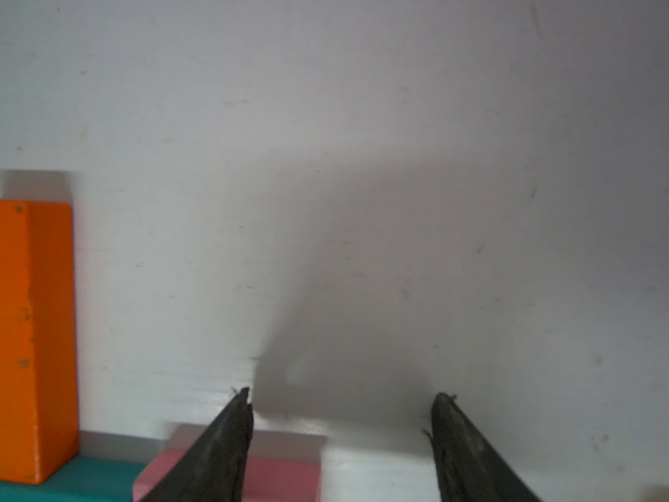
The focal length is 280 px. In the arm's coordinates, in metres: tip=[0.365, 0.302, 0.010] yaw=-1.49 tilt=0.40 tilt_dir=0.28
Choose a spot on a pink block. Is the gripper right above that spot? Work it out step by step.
Pink block: pixel (277, 480)
Spot straight below the gripper: (347, 406)
Error right in the image ≈ -0.023 m
Error up in the image ≈ -0.021 m
Image right, in the arm's axes = (cos(yaw), sin(yaw)) = (cos(-1.49), sin(-1.49)) = (0.081, -0.997)
Image up, in the arm's axes = (-sin(yaw), cos(yaw)) = (0.997, 0.081)
Move = error right * image right + error up * image up = -0.023 * (0.081, -0.997) + (-0.021) * (0.997, 0.081) = (-0.023, 0.021) m
Target = tip + move = (0.365, 0.302) + (-0.023, 0.021) = (0.342, 0.323) m
Length of the move = sqrt((-0.023)^2 + 0.021^2) = 0.031 m
Lined up (within 0.02 m)? 0.031 >= 0.02, so no
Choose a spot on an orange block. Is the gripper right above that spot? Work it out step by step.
Orange block: pixel (10, 237)
Spot straight below the gripper: (347, 406)
Error right in the image ≈ -0.103 m
Error up in the image ≈ 0.053 m
Image right, in the arm's axes = (cos(yaw), sin(yaw)) = (cos(-1.49), sin(-1.49)) = (0.081, -0.997)
Image up, in the arm's axes = (-sin(yaw), cos(yaw)) = (0.997, 0.081)
Move = error right * image right + error up * image up = -0.103 * (0.081, -0.997) + 0.053 * (0.997, 0.081) = (0.044, 0.107) m
Target = tip + move = (0.365, 0.302) + (0.044, 0.107) = (0.409, 0.409) m
Length of the move = sqrt(0.044^2 + 0.107^2) = 0.116 m
Lined up (within 0.02 m)? 0.116 >= 0.02, so no
